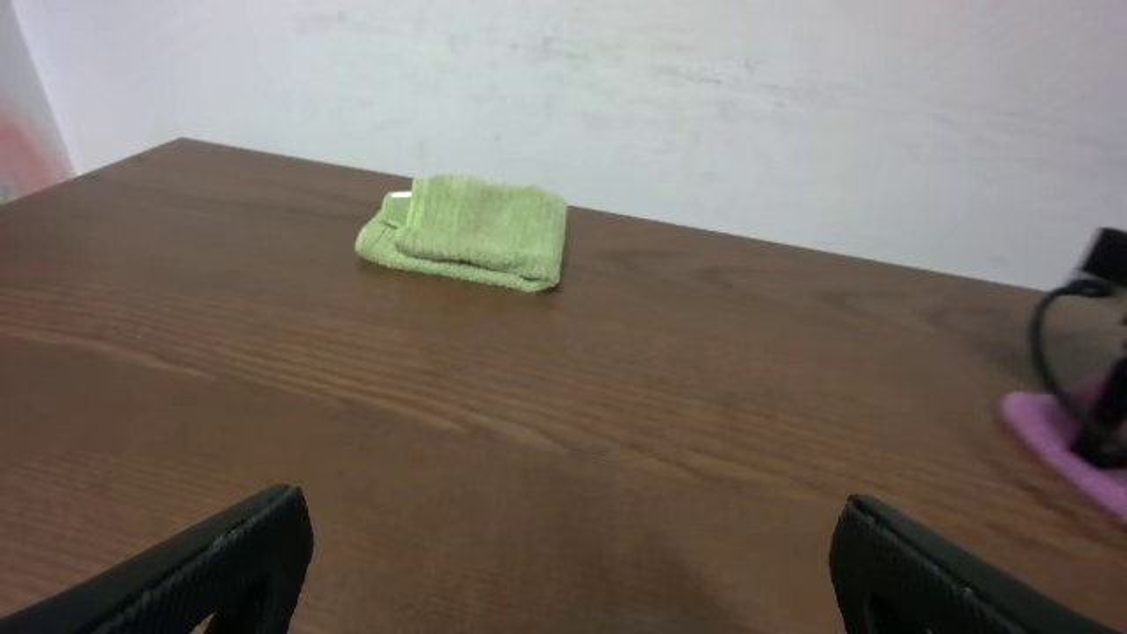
- the cloth near 476,229 tip-to-tip length: 0.160 m
- the cloth near 476,229 distance to camera: 0.482 m
